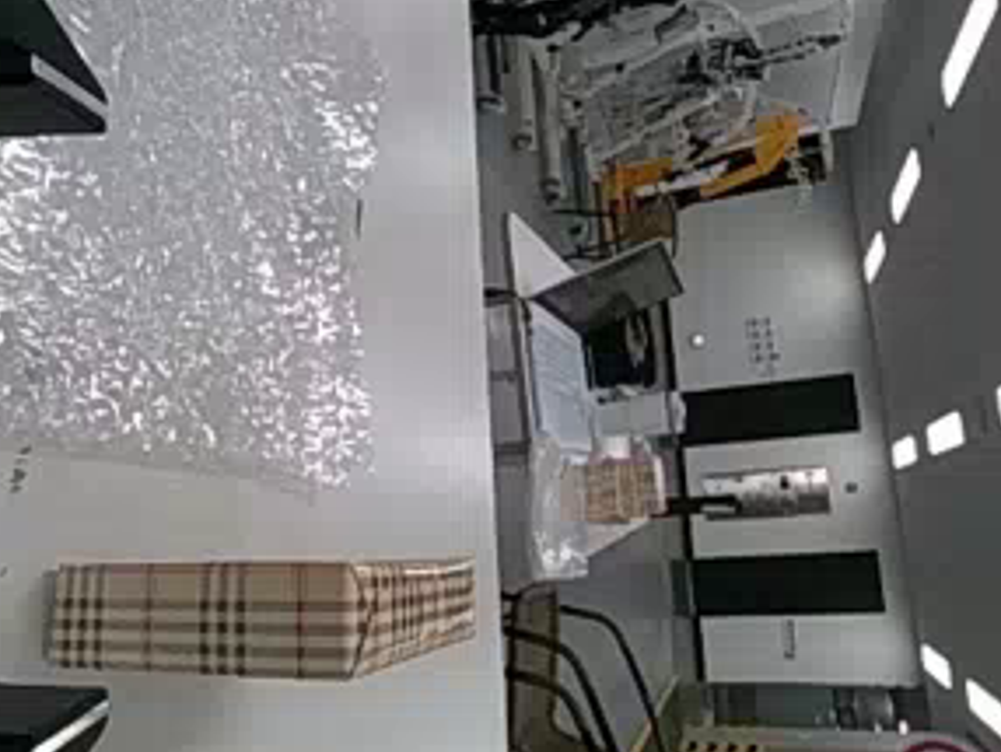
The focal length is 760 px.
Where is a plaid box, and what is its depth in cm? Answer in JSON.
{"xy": [208, 620], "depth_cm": 21.4}
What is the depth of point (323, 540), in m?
0.403
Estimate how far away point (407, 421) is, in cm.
52.1
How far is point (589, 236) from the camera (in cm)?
546.5
